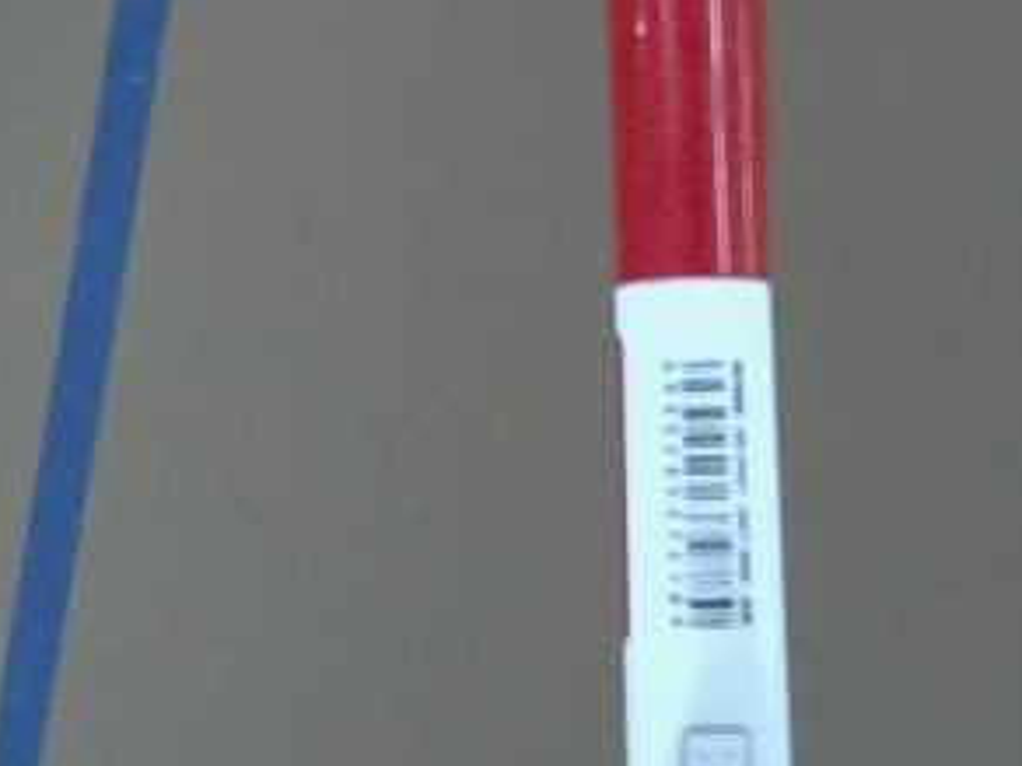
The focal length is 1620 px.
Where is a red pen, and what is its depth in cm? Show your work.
Position in the image: (698, 494)
Edges: (623, 510), (781, 503)
Span in the image = sqrt((781 - 623)^2 + (510 - 503)^2) = 158 px
Physical span ≈ 1.4 cm
Distance from the camera = focal length * physical span / span in the image = 1620 * 1.4 / 158 = 14.4 cm
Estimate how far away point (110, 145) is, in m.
0.313
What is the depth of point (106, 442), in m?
0.318
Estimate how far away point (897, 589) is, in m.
0.326
